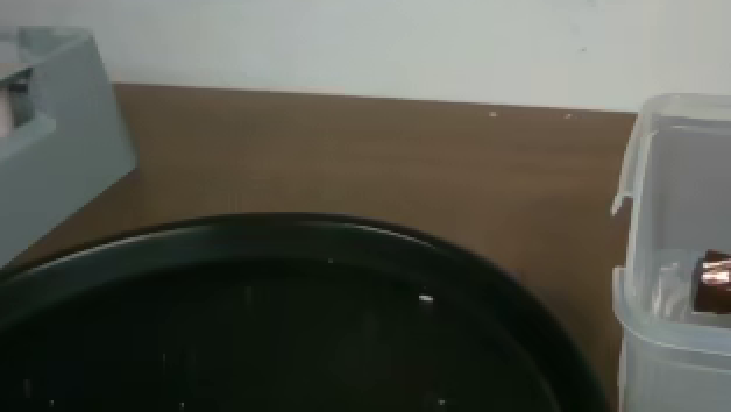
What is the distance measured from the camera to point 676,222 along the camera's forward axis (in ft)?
1.258

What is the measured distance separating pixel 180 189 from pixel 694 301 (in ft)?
1.185

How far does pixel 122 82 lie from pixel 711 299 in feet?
1.967

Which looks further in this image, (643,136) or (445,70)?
(445,70)

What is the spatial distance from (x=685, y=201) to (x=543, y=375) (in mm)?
122

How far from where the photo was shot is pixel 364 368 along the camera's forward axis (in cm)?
36.5

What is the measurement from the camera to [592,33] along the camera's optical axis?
57.5 centimetres

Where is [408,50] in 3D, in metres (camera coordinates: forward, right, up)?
(0.640, 0.038, 0.132)

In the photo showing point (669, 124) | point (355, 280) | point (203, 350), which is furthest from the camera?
point (355, 280)

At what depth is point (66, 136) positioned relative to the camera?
20.93 inches

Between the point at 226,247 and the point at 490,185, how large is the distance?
0.178 metres

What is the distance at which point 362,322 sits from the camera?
0.397m

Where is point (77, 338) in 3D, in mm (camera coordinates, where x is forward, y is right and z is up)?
(417, -144, -68)

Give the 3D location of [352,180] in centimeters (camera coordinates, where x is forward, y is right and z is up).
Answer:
(54.3, -0.7, 1.8)

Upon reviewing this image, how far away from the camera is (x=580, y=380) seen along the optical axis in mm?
319

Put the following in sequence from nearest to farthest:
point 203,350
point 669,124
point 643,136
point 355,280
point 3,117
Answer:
point 643,136
point 669,124
point 203,350
point 355,280
point 3,117

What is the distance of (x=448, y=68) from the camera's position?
63.6 cm

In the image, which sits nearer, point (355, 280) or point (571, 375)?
point (571, 375)

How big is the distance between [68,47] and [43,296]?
17.7cm

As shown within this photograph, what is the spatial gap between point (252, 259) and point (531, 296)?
0.173 metres

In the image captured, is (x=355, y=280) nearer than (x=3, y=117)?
Yes

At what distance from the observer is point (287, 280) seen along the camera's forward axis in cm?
43.6

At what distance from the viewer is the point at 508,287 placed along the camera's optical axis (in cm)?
37.7
